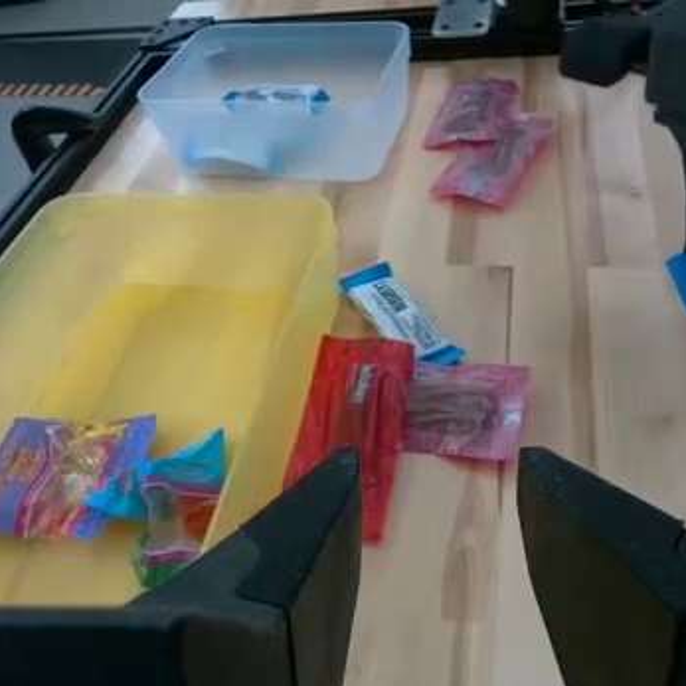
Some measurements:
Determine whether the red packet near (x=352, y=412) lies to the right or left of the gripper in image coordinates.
left
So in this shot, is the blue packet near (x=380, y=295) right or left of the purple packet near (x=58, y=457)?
right
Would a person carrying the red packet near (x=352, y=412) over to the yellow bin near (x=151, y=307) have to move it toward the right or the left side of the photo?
left
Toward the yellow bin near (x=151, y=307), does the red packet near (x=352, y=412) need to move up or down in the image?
up
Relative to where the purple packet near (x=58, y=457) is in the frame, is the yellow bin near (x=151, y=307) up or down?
up
